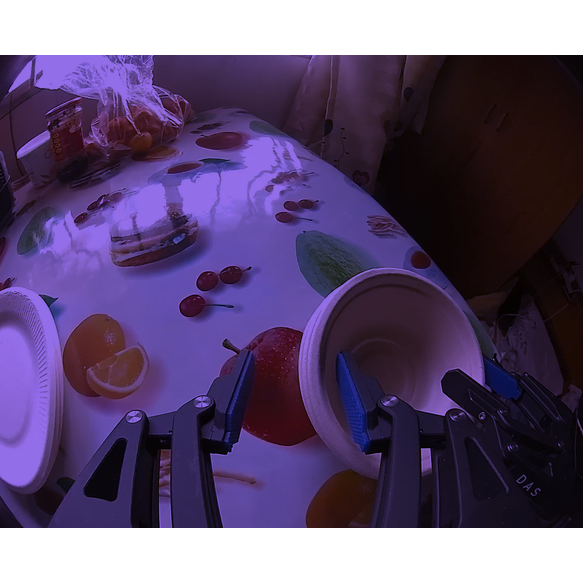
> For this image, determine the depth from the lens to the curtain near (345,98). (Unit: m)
0.381
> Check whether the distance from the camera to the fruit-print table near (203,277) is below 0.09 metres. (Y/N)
N
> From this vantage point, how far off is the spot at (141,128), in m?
0.248
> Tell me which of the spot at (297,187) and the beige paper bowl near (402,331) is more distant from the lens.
spot at (297,187)
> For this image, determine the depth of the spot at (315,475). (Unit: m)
0.120
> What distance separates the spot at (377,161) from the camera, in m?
0.479
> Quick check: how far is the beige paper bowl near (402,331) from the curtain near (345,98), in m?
0.513
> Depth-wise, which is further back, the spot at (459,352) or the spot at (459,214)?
spot at (459,214)
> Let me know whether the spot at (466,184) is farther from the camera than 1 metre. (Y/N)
N
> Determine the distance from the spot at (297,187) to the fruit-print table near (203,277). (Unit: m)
0.182
